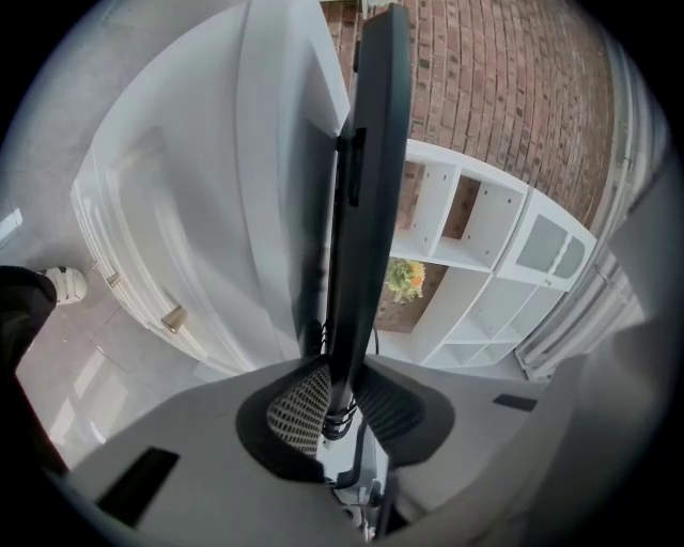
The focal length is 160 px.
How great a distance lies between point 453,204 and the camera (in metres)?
0.569

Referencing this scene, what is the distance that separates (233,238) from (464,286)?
71.3 cm

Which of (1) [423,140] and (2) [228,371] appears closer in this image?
(2) [228,371]

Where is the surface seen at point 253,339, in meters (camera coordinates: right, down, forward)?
(-0.077, 0.060, 0.127)

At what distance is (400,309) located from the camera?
96.2 cm

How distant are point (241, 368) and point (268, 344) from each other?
0.122m

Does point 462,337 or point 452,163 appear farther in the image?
point 462,337

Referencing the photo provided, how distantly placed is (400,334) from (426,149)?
3.211 ft

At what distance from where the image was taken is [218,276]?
0.088 meters

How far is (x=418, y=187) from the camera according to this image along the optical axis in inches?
22.22

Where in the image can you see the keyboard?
[369, 192]

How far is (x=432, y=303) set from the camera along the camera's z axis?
774 millimetres

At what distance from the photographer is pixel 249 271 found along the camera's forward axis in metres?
0.082

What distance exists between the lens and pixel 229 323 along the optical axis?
0.387ft

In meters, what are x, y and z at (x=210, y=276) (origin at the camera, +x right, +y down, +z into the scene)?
(-0.086, 0.003, 0.089)

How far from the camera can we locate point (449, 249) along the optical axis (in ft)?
1.550

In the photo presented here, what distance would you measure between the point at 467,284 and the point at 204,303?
72.2cm

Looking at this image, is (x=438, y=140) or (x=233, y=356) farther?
(x=438, y=140)
